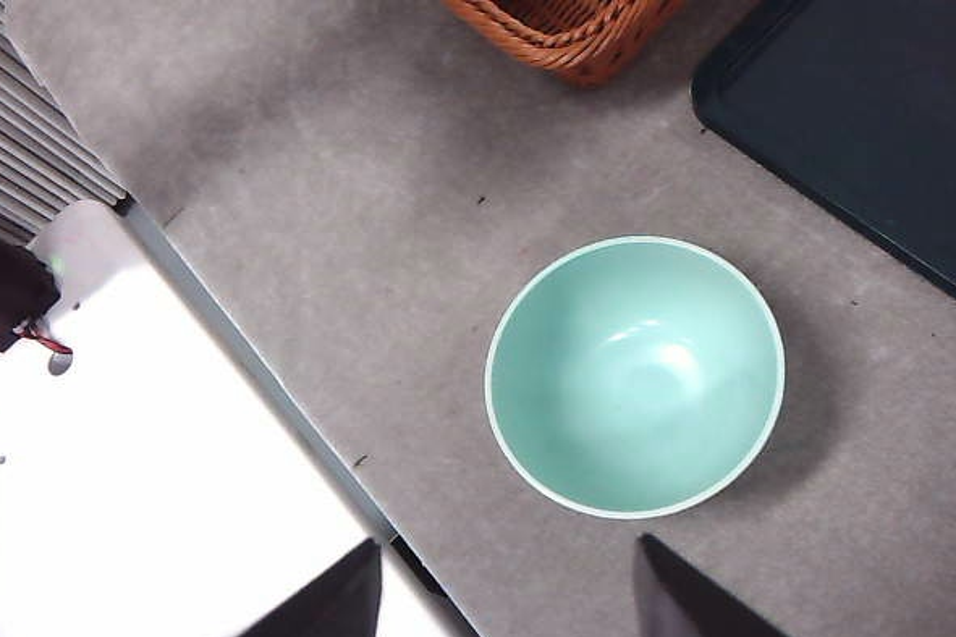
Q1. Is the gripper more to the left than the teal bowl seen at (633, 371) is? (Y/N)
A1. Y.

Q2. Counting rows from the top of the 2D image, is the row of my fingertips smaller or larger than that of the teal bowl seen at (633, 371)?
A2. The row number is larger for the fingertips.

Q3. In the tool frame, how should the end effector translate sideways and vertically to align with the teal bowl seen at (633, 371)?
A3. It's 61 mm right and 47 mm down.

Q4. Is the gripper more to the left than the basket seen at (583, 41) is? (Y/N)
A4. Y.

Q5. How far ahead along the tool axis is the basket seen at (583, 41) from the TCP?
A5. 274 mm.

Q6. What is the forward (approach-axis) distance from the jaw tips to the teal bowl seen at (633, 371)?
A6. Estimated 222 mm.

